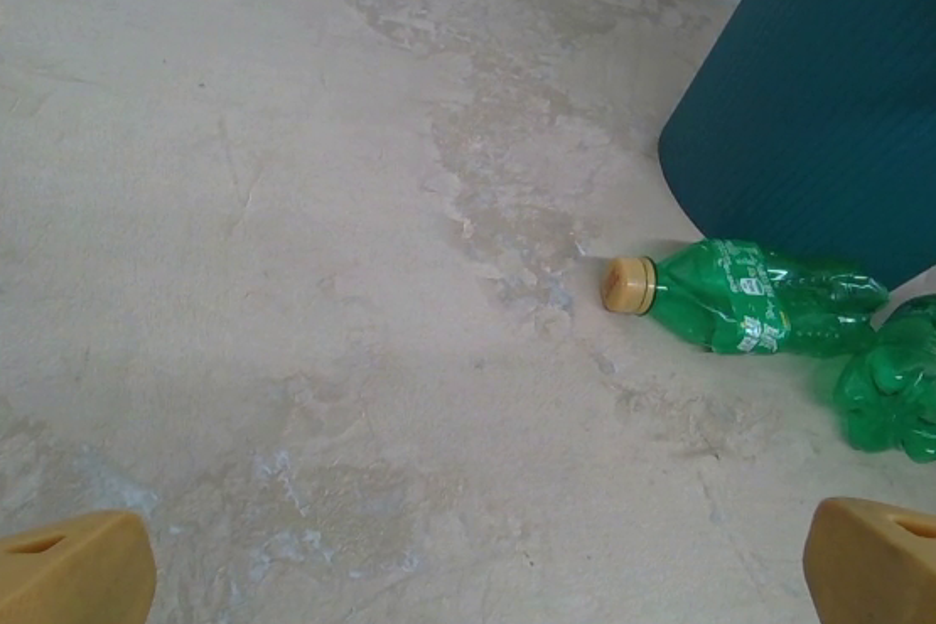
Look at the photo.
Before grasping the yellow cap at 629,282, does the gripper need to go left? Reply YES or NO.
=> NO
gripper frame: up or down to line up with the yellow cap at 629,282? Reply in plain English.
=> To aim directly at the yellow cap at 629,282, the end effector must shift, in its own frame, down.
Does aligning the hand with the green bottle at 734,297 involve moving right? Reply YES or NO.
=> YES
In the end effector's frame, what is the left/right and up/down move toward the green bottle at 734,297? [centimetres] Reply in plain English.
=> The in-plane displacement from the gripper axis to the green bottle at 734,297 amounts to 14.0 centimetres right and 8.3 centimetres down.
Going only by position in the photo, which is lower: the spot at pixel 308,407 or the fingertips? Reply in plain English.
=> In the photo, the fingertips appear lower than the spot at pixel 308,407.
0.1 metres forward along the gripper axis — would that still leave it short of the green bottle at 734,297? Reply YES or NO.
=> YES
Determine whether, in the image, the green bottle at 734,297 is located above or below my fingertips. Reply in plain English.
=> In the image, the green bottle at 734,297 is above the fingertips.
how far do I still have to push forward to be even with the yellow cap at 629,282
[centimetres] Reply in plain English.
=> Counting only the direction the gripper points, the yellow cap at 629,282 is ahead of the jaw tips by 24.5 centimetres.
